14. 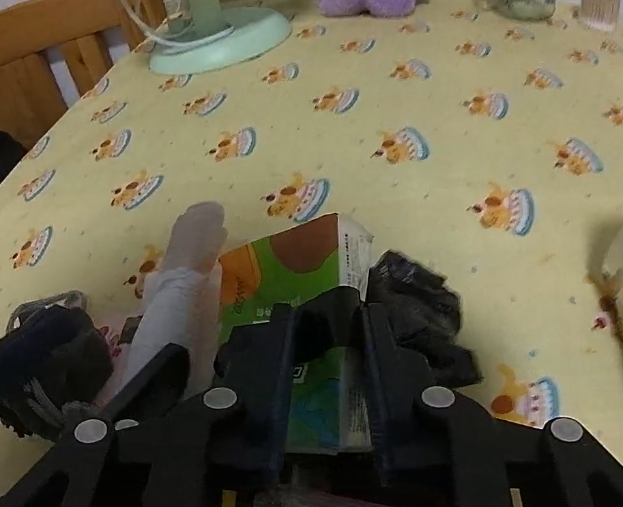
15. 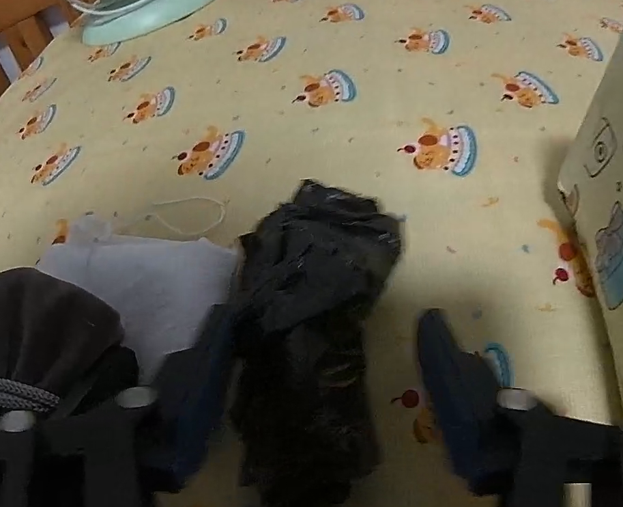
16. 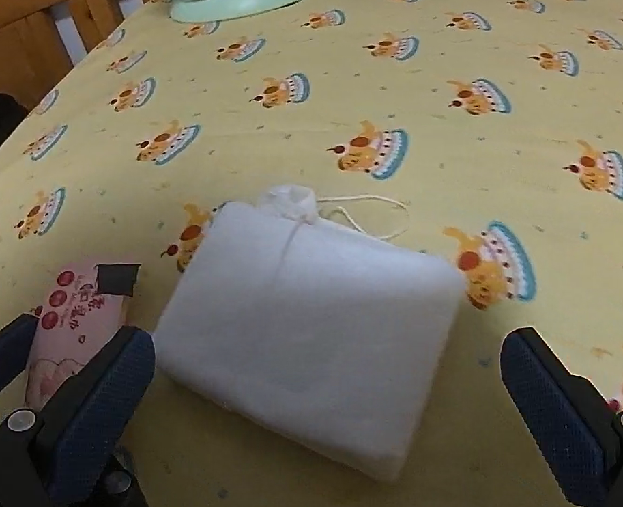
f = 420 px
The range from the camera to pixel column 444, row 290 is 125 mm.
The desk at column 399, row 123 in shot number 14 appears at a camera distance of 280 mm.
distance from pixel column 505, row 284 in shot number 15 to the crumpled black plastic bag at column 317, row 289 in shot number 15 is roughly 75 mm
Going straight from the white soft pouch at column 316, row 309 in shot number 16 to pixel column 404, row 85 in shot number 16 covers 166 mm.
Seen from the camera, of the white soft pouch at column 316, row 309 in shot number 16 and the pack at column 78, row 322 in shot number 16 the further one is the pack.
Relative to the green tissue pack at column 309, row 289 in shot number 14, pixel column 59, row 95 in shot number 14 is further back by 583 mm.
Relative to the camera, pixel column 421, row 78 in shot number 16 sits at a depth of 234 mm.
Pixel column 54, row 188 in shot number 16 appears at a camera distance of 223 mm.
